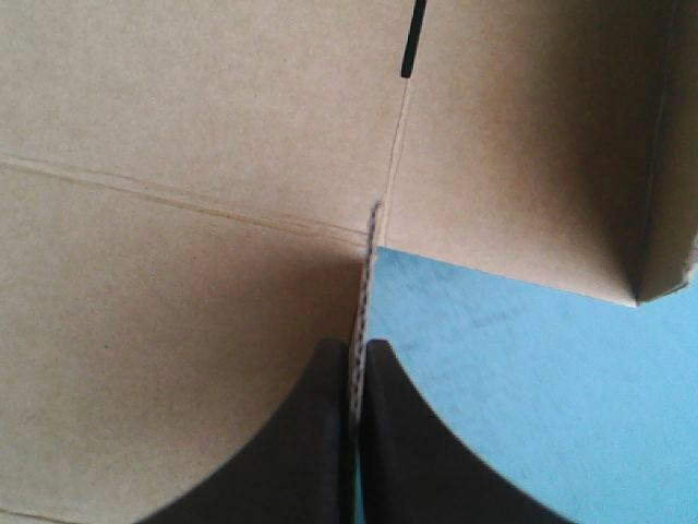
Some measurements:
How far from the camera would you say the surface at <230, 445> is? Answer: Approx. 0.229 m.
Give me the range from the camera to the surface at <235, 35>. Answer: Approx. 0.216 m.
In terms of depth, which comes first from the camera: the surface at <202, 224> or the surface at <588, 173>? Answer: The surface at <202, 224>.
ok so the surface at <233, 471> and the surface at <472, 22>, which one is further away from the camera in this shot Answer: The surface at <472, 22>.
How far from the camera would you say the surface at <154, 399> is? Answer: Approx. 0.219 m.
